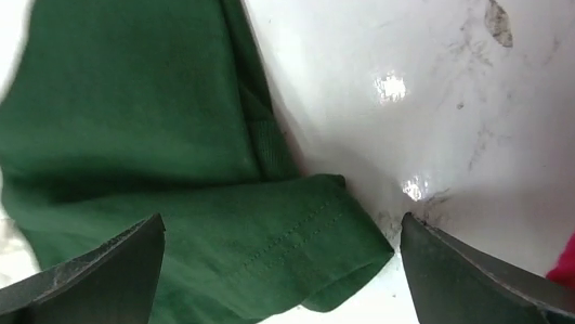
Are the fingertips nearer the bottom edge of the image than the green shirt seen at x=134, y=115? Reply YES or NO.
YES

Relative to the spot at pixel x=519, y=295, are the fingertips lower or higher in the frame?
higher

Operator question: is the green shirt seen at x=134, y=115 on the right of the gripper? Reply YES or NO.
NO

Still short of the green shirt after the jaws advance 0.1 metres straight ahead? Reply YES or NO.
NO

